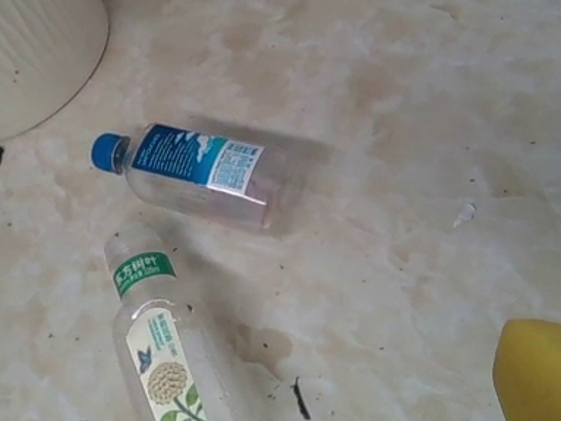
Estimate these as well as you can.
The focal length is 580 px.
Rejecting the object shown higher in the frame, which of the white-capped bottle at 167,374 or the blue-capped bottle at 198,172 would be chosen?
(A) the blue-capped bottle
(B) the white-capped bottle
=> (B)
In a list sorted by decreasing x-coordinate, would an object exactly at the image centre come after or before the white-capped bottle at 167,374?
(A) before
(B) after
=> (A)
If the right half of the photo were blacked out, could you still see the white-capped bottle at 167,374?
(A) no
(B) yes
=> (B)
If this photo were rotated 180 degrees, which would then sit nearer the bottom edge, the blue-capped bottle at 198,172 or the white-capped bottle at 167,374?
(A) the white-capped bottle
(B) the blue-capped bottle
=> (B)
